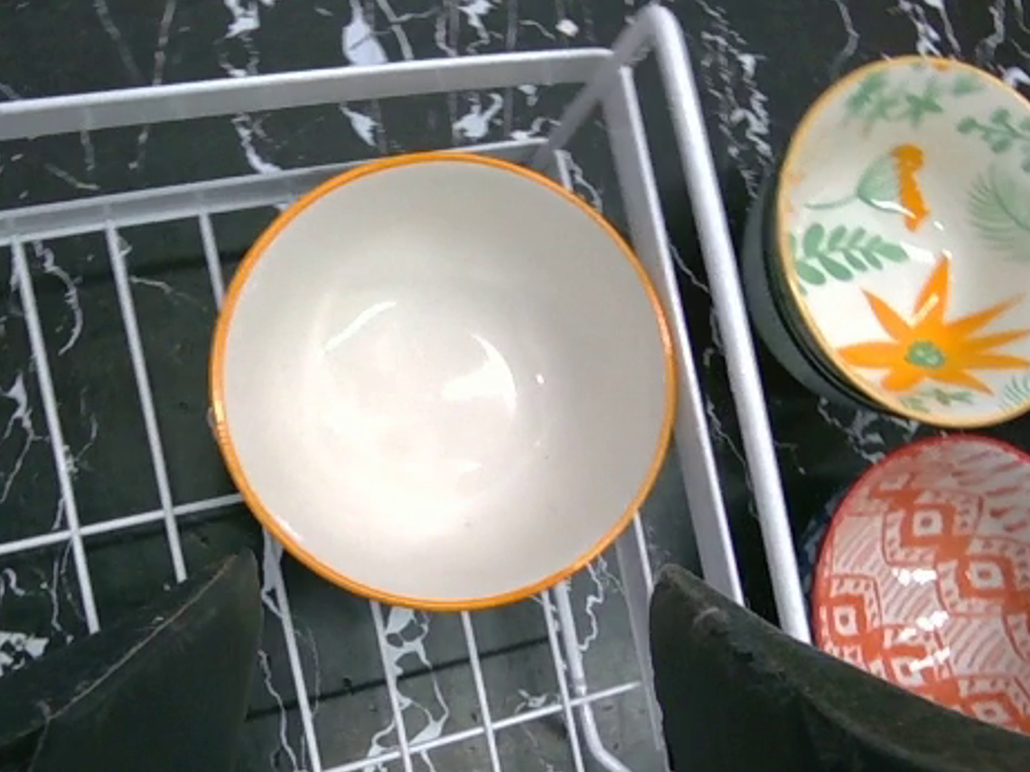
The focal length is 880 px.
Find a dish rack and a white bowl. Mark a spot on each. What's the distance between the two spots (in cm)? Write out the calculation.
Dish rack: pixel (598, 72), depth ≈ 22.0 cm
White bowl: pixel (444, 368), depth ≈ 24.2 cm
Difference across the image ≈ 8.2 cm
Depth difference = 24.2 − 22.0 = 2.2 cm
Distance = √(difference across the image² + depth difference²) = √(8.2² + 2.2²) = 8.5 cm
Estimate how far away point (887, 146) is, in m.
0.31
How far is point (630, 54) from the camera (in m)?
0.21
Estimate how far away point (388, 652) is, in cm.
30.3
